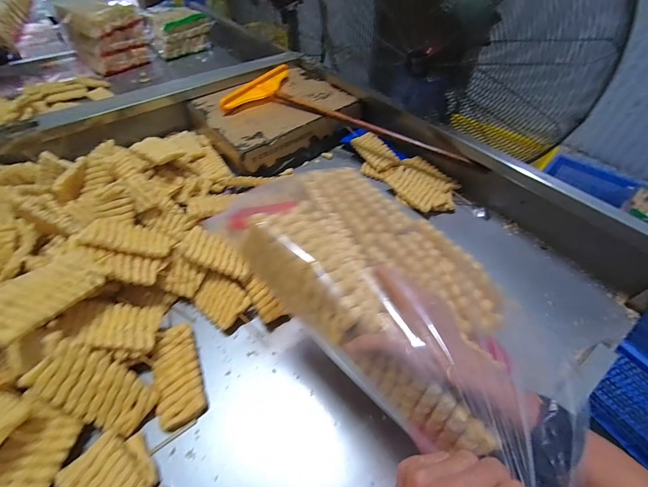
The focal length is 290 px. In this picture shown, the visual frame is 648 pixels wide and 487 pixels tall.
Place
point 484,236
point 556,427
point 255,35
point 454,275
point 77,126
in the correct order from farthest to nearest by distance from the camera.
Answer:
point 255,35
point 77,126
point 484,236
point 454,275
point 556,427

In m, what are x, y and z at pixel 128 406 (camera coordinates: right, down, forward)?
(-0.294, 0.245, 0.439)

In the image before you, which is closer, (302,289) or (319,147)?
(302,289)

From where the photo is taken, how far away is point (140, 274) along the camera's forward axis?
1.750 feet

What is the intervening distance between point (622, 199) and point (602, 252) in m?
1.22

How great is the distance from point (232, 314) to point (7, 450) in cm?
32.2

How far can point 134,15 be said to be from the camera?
4.579 feet

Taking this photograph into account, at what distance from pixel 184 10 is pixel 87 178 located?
4.865ft

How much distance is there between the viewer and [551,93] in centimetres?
64.0

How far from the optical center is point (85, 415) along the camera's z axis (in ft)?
1.36

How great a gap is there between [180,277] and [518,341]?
2.207 ft

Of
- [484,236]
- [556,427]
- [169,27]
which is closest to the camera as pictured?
[556,427]

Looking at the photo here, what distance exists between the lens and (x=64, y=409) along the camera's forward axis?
1.332 feet

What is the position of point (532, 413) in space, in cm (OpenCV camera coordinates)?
(17.7, 14.4, 24.7)

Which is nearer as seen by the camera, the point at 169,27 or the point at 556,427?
the point at 556,427

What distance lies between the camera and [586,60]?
0.57 metres

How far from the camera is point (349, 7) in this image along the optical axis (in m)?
0.86

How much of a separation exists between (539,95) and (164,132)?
1.12 meters

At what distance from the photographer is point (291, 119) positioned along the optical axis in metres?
0.85

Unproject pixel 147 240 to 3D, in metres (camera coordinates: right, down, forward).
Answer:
(-0.341, -0.007, 0.564)

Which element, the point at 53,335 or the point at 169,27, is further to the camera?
the point at 169,27

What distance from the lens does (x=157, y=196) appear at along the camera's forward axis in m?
0.65

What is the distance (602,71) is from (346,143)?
580mm
